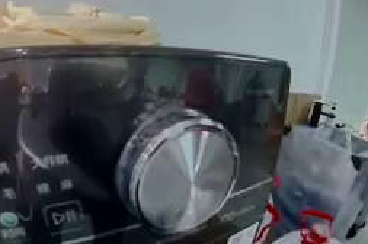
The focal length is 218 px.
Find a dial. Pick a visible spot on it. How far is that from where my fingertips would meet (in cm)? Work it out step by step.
Where the fingertips would meet: pixel (180, 240), depth ≈ 11.0 cm
Dial: pixel (178, 173), depth ≈ 10.8 cm
Forward = object depth - fingertip depth = 10.8 - 11.0 = -0.2 cm
Right of the fingertips ≈ -0.2 cm
Down from the fingertips ≈ -3.6 cm
Distance = √(forward² + right² + down²) = √((-0.2)² + (-0.2)² + (-3.6)²) = 3.6 cm
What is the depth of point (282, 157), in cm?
131.2
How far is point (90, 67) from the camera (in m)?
0.097
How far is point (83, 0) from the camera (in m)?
0.677
